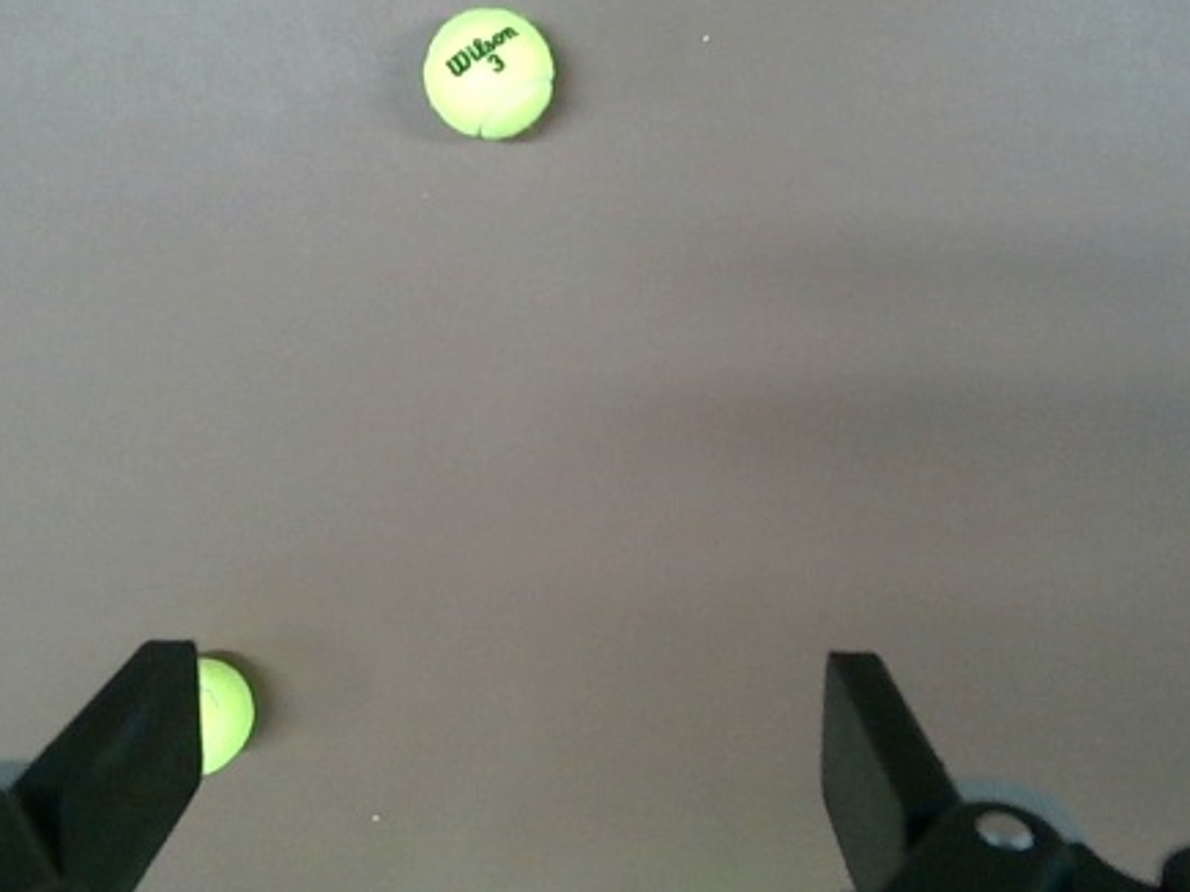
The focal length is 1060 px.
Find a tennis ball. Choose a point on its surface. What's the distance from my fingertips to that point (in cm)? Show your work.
Where the fingertips would meet: at (513, 710), depth ≈ 16.4 cm
Tennis ball: at (491, 64), depth ≈ 54.1 cm
Forward = object depth − fingertip depth = 54.1 − 16.4 = 37.7 cm
Right of the fingertips ≈ -3.5 cm
Down from the fingertips ≈ -18.7 cm
Straight-line distance = √(forward² + right² + down²) = √(37.7² + (-3.5)² + (-18.7)²) = 42.2 cm
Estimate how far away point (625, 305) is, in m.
0.625
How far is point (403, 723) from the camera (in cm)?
67.1
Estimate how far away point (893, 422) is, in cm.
63.8
